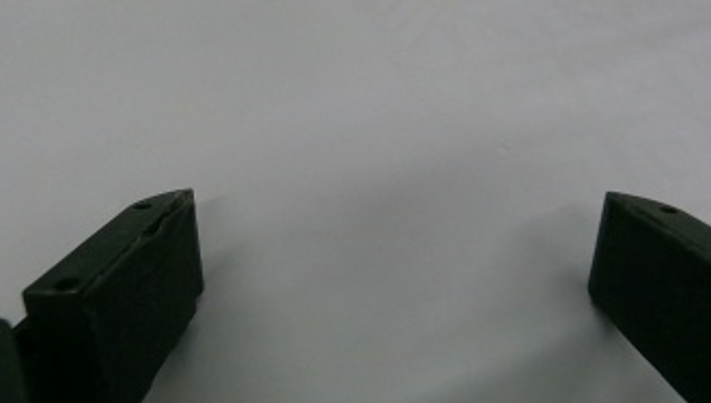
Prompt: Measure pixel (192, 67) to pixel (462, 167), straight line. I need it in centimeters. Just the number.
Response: 8.1

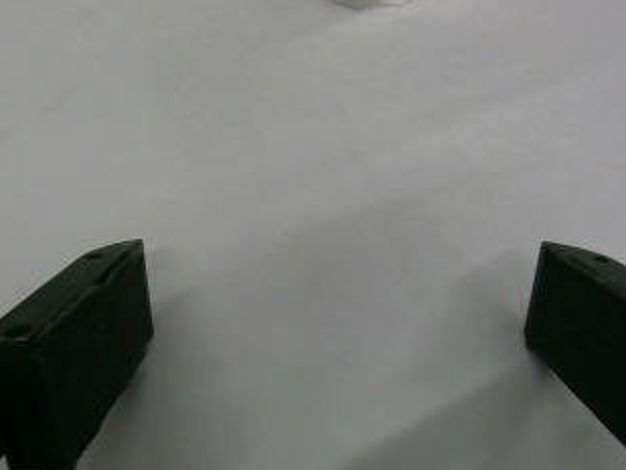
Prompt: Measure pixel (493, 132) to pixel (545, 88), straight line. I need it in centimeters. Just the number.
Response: 2.7

